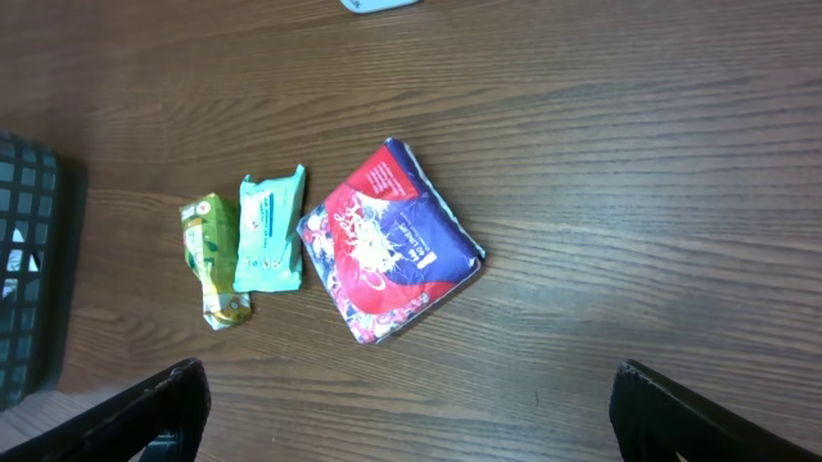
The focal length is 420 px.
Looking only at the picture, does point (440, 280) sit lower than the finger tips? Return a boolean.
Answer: false
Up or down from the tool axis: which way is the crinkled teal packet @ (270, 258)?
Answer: down
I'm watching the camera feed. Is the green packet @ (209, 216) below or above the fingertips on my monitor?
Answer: above
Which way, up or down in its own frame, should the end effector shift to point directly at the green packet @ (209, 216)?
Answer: down
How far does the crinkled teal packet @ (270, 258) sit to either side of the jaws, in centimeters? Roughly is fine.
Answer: 14 centimeters left
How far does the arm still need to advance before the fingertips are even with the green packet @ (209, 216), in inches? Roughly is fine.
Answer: 13 inches
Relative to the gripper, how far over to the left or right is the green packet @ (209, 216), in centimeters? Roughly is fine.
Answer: 21 centimeters left
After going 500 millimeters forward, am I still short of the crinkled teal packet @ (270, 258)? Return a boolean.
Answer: false
